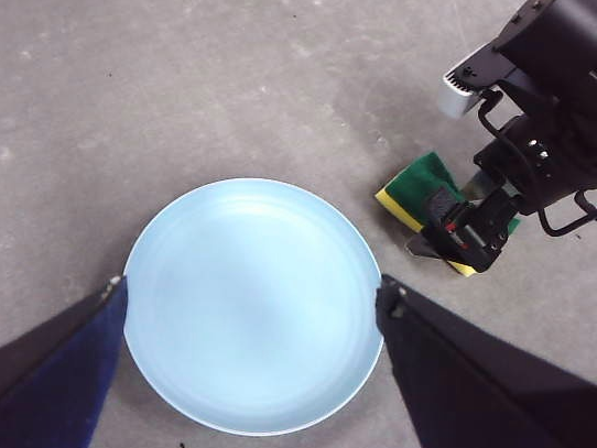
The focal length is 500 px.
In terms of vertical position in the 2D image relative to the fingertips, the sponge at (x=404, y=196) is further up.
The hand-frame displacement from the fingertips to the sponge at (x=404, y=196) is 13.1 centimetres right, 8.5 centimetres down and 30.3 centimetres forward.
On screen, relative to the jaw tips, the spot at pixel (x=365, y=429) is lower.
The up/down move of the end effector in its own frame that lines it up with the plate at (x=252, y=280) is 13.9 centimetres down.
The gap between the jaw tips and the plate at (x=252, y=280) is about 28.8 centimetres.
